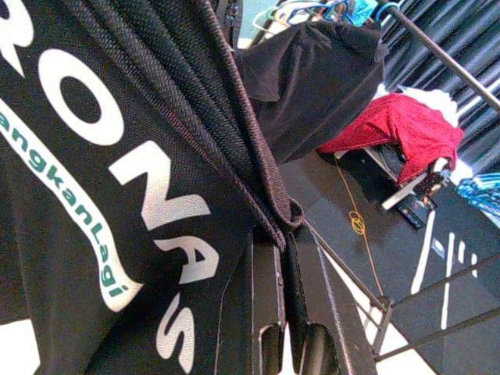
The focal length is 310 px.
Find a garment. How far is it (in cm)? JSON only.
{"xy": [311, 77], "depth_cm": 80.7}
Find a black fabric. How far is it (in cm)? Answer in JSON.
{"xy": [80, 193], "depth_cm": 15.8}
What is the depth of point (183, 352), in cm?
14.1
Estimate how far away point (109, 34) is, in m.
0.08
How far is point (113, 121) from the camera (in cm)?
11.4
